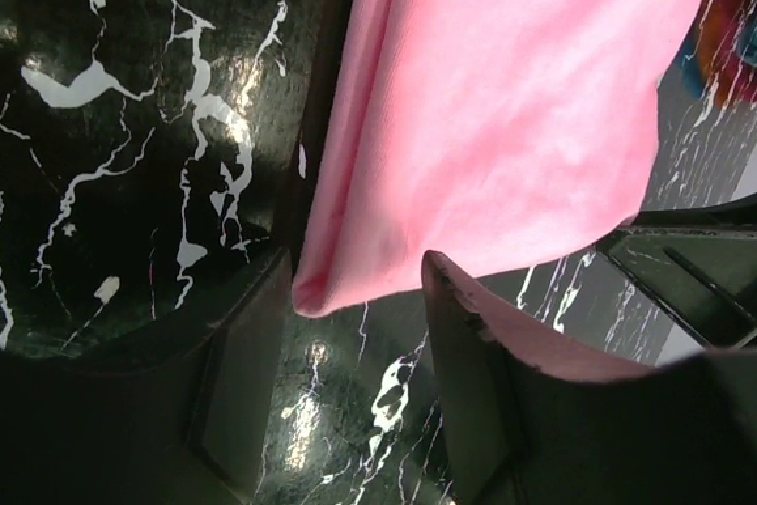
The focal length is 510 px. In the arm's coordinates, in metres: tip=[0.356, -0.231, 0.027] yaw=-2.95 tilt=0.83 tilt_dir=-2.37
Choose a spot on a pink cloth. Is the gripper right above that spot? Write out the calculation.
Pink cloth: at (523, 13)
Going straight down, the gripper lands at: (352, 262)
Offset right in the picture: about 0.072 m
Offset up in the picture: about 0.065 m
Picture right, in the arm's axes = (cos(yaw), sin(yaw)) = (cos(-2.95), sin(-2.95)) = (-0.982, -0.190)
Picture up, in the arm's axes = (-sin(yaw), cos(yaw)) = (0.190, -0.982)
Move = offset right * picture right + offset up * picture up = 0.072 * (-0.982, -0.190) + 0.065 * (0.190, -0.982) = (-0.058, -0.078) m
Goal = tip + move = (0.356, -0.231) + (-0.058, -0.078) = (0.298, -0.309) m
Length of the move = sqrt((-0.058)^2 + (-0.078)^2) = 0.097 m
Lined up (within 0.02 m)? 0.097 >= 0.02, so no
